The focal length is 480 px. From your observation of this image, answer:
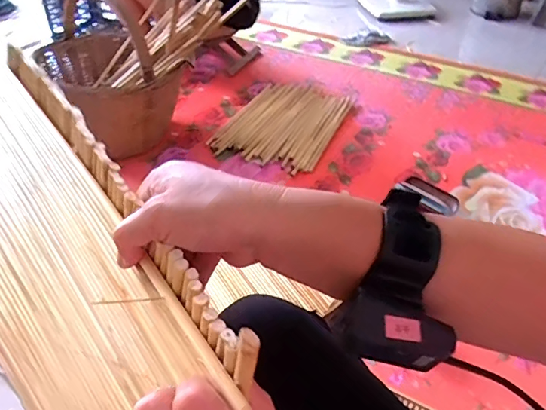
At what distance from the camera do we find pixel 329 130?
1399mm

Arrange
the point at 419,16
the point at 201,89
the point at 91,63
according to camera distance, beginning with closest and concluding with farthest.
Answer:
the point at 91,63 < the point at 201,89 < the point at 419,16

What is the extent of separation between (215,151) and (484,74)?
98.8 cm

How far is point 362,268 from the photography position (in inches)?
11.37

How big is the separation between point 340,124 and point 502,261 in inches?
45.60

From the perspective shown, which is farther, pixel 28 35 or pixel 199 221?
pixel 28 35

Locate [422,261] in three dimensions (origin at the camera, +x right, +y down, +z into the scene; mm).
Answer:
(87, 33, 282)

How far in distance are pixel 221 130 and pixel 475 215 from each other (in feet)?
2.447

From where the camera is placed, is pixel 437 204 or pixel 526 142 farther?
pixel 526 142

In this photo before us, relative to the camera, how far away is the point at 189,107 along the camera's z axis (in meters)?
1.575

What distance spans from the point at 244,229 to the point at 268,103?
1291 millimetres

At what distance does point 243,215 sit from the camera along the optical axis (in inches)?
10.69

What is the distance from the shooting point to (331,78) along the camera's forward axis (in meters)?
1.694

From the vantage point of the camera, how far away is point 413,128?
4.827ft

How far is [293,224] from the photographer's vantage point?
278mm

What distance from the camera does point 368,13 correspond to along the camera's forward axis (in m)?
2.086

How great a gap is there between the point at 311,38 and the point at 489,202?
1.085 metres

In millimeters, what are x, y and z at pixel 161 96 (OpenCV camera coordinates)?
(-314, -304, 1350)

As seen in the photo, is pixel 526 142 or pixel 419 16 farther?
pixel 419 16

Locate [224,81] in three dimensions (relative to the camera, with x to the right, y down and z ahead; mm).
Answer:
(-181, -458, 1773)

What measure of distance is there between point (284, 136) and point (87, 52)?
670 millimetres

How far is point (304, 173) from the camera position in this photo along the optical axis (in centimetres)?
128.2

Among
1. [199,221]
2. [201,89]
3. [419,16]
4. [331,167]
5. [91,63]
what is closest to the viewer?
[199,221]
